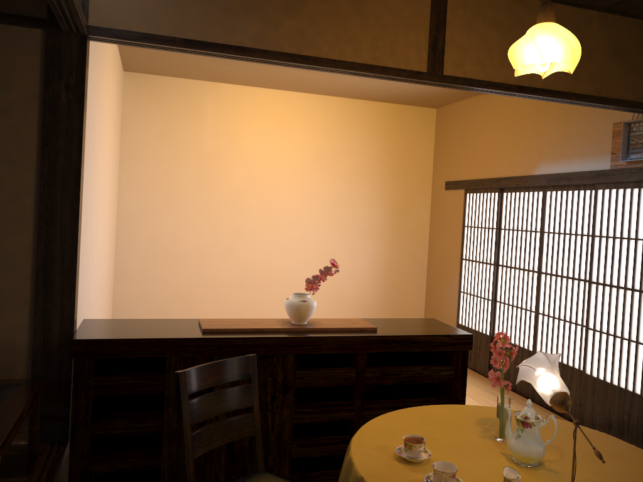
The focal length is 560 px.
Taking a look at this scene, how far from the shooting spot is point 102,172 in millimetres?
4181

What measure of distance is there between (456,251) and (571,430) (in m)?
4.06

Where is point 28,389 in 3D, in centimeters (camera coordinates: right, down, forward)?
(-131, 74, 249)

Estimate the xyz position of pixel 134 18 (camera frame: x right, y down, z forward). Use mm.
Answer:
(-933, -1031, 2779)

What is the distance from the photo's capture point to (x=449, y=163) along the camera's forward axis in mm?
6813

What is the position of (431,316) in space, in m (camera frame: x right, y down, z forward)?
(1.39, 1.17, 7.08)

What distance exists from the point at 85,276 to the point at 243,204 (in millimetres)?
3166

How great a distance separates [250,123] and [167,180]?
1.16m

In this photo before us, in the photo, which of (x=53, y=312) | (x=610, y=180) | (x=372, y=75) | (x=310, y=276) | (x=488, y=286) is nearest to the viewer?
(x=53, y=312)

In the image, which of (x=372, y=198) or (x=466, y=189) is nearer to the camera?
(x=466, y=189)

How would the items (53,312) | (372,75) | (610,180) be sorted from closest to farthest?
(53,312) → (372,75) → (610,180)

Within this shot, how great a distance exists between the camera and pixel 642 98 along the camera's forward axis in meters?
3.71

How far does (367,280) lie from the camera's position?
700cm

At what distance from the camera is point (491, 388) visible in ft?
18.0

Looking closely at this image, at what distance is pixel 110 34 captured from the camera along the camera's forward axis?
2.74 meters

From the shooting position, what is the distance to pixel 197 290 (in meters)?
6.40

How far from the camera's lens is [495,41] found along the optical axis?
11.1 feet

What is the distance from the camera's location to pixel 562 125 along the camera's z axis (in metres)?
4.95

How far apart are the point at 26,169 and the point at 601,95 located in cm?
342

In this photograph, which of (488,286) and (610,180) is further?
(488,286)

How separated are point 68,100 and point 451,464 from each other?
2.34 m

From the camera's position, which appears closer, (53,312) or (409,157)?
(53,312)

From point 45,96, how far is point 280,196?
4.07 metres
